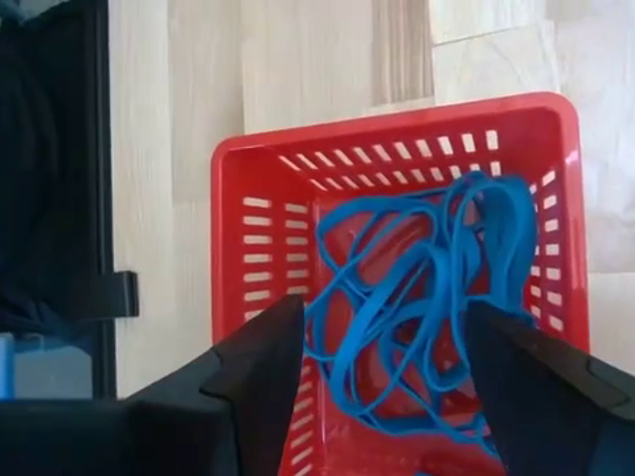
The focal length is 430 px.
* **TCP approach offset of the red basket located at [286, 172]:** 0.062 metres
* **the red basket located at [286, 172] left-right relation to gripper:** left
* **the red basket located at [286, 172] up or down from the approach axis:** up
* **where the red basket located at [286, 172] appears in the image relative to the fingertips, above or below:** above
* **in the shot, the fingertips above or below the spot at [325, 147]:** below
